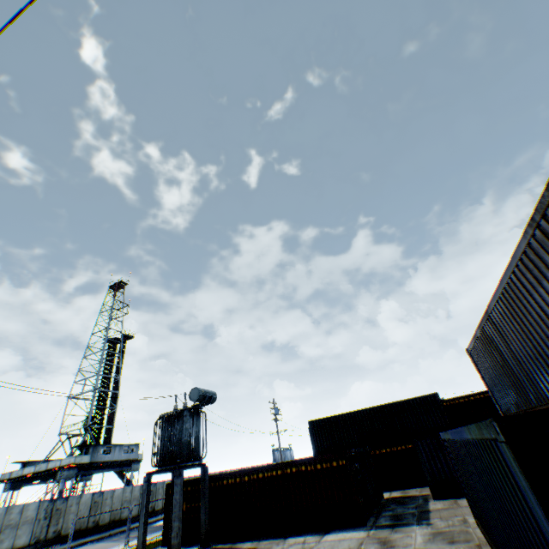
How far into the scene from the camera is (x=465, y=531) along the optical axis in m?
9.81

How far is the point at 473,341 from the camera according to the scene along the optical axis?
11156 millimetres

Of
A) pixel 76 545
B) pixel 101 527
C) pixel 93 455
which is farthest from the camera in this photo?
pixel 93 455

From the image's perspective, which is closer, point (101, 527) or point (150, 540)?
point (150, 540)

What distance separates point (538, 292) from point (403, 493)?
65.6ft

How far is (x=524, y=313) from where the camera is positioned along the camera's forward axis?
6590 millimetres

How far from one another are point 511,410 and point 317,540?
377 inches

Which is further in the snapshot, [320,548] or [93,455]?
[93,455]

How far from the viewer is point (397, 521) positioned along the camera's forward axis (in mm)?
12477

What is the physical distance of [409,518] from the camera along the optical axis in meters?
12.7

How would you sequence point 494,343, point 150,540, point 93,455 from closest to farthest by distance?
point 494,343 < point 150,540 < point 93,455

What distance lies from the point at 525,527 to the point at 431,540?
9.32 m

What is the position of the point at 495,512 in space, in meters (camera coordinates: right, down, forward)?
(4.01, 4.32, 4.98)

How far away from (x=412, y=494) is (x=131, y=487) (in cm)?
3055

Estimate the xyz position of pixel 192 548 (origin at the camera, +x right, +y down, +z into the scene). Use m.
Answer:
(-4.28, 14.33, 14.35)

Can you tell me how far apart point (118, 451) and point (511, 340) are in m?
43.6

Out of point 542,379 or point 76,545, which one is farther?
point 76,545

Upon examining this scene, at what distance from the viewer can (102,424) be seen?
41750mm

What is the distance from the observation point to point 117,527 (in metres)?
28.6

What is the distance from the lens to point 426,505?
14.5m

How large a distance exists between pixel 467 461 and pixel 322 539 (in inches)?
385

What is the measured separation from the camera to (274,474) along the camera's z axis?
15.5m

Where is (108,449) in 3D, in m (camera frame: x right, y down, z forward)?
(-20.73, 21.91, 34.28)
